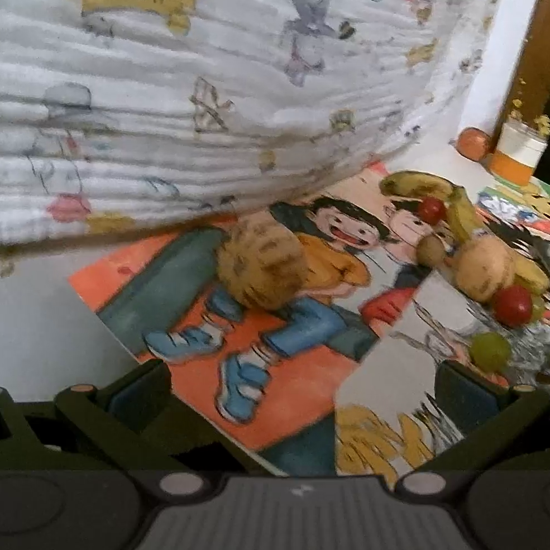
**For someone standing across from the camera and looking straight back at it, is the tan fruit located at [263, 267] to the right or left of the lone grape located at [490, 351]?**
Right.

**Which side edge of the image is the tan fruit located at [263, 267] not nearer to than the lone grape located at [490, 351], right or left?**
Right.

